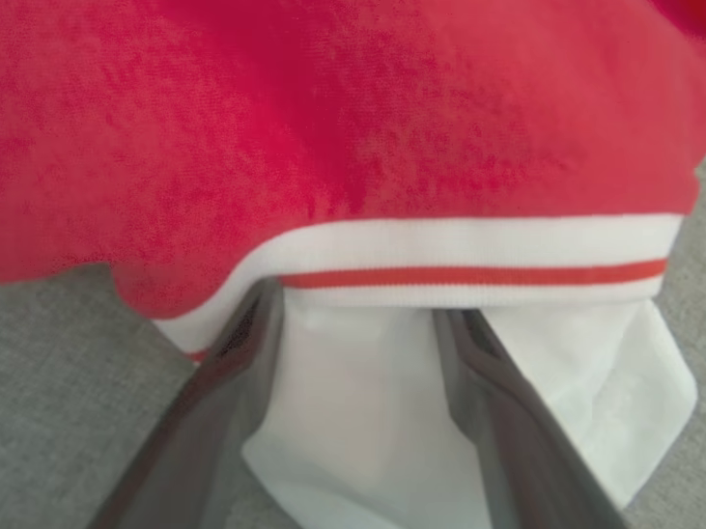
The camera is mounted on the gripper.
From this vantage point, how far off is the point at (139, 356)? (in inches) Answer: I'd say 3.4in.
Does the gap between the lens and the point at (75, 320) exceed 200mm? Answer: nope
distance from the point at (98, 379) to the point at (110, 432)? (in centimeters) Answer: About 1.0cm, straight-line.
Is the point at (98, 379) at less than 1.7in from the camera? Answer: nope
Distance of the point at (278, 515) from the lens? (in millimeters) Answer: About 94mm.
